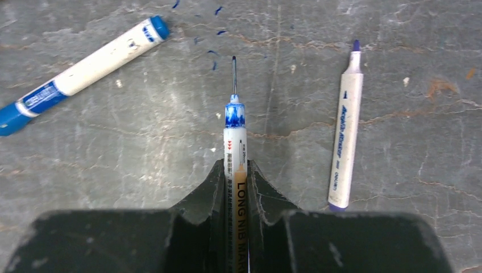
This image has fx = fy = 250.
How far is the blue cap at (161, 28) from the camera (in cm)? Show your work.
Physical span ≈ 1.4 cm
Edge pixels: (154, 16), (166, 36)
Span in pixels = √((166 - 154)² + (36 - 16)²) = 23 px
Depth = focal length × physical span / span in pixels = 250 × 1.4 / 23 = 15.2 cm
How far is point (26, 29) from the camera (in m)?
0.167
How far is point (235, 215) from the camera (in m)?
0.112
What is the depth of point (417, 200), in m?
0.168
